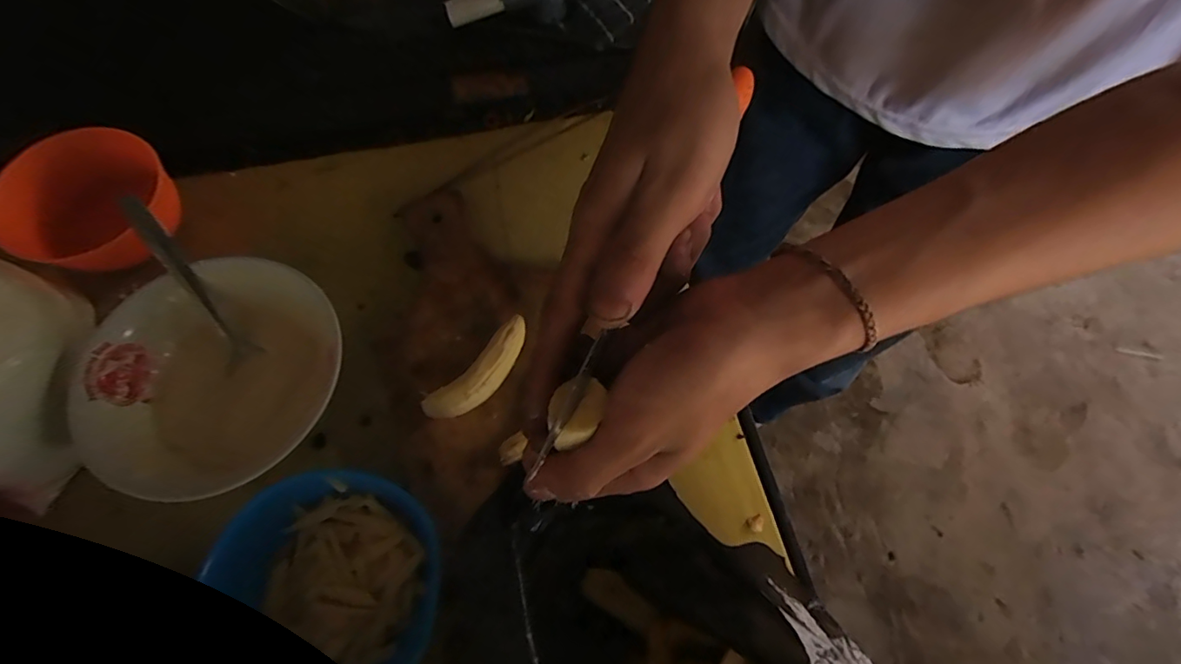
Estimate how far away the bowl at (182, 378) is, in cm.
33.5
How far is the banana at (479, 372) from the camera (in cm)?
35.5
